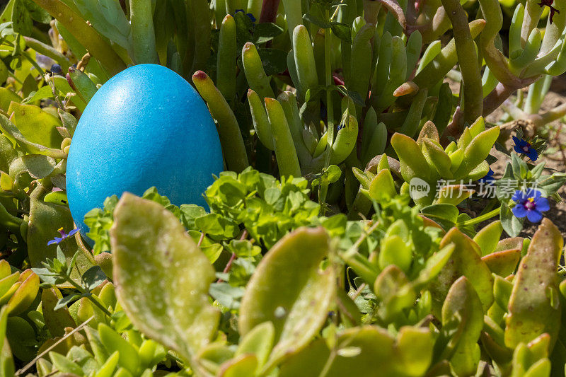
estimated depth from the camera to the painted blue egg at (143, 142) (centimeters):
26.7
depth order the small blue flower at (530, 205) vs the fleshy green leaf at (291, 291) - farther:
small blue flower
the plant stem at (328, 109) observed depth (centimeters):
30.0
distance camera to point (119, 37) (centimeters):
30.4
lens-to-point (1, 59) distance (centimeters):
38.4
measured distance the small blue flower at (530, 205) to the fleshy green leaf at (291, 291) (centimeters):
8.1
